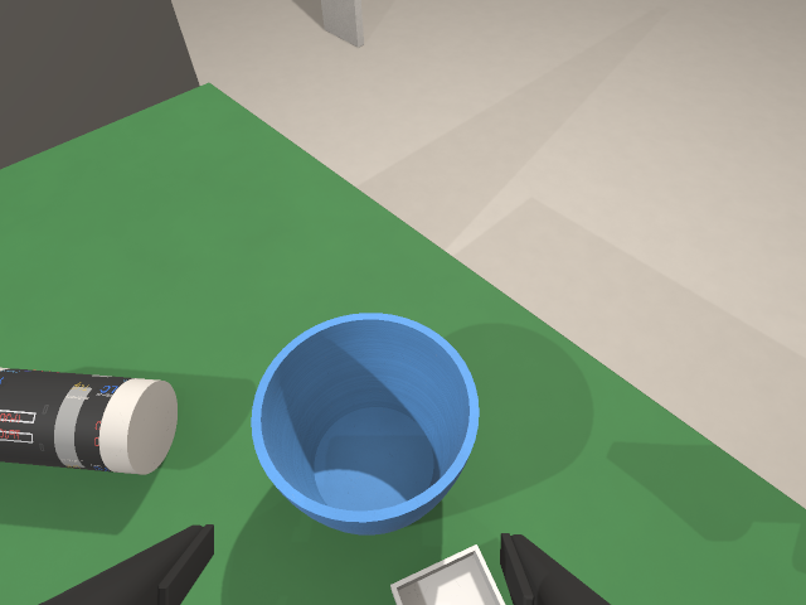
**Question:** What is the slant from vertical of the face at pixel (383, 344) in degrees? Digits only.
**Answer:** 7

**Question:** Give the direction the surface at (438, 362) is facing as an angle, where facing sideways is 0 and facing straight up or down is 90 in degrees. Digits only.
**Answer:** 5

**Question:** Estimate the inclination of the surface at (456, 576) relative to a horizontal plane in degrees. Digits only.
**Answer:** 0

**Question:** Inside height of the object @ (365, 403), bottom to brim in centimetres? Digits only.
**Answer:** 7.4

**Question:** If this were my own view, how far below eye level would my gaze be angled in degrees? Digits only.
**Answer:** 52

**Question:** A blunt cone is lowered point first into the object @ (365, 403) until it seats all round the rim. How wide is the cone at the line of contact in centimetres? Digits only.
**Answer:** 9.7

